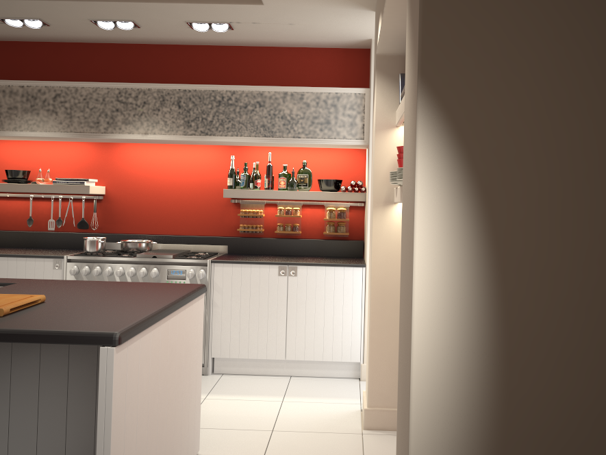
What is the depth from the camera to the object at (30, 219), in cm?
618.3
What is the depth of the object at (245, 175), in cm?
589.9
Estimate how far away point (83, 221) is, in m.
6.176
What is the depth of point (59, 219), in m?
6.170
